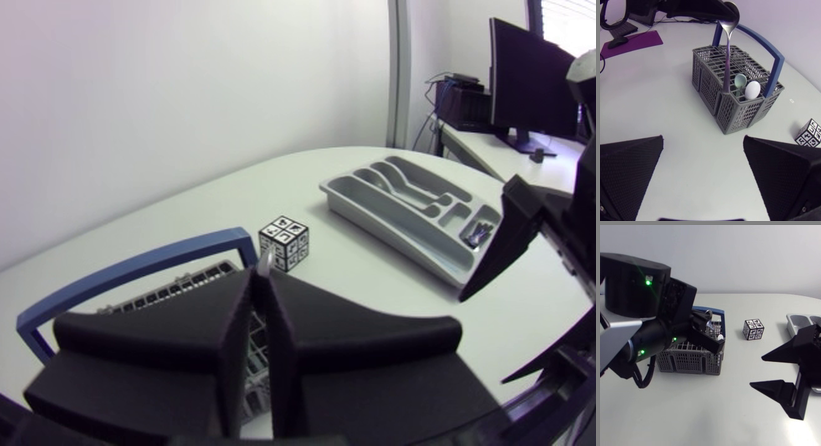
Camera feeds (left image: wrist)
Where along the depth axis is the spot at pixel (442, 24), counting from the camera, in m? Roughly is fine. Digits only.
1.38
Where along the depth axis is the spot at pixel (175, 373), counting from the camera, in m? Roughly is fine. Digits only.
0.04
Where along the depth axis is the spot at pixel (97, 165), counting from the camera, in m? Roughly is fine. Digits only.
0.52
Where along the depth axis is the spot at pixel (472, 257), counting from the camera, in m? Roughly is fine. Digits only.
0.43
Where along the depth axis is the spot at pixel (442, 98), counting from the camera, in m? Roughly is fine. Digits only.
1.14
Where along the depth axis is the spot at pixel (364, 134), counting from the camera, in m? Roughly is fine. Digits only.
1.19
